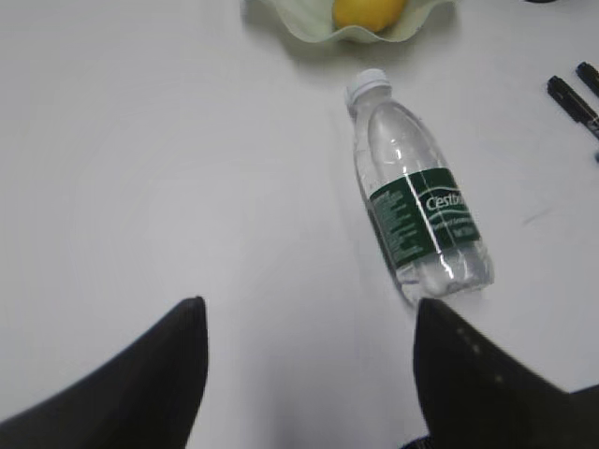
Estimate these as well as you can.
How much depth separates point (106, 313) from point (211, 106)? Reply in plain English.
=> It's 0.063 m deeper.
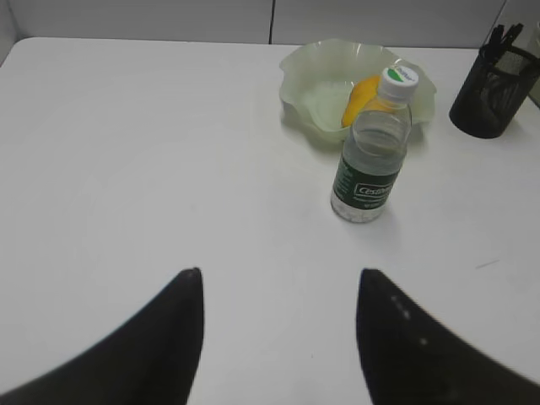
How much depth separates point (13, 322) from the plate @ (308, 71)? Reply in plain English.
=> It's 0.248 m deeper.
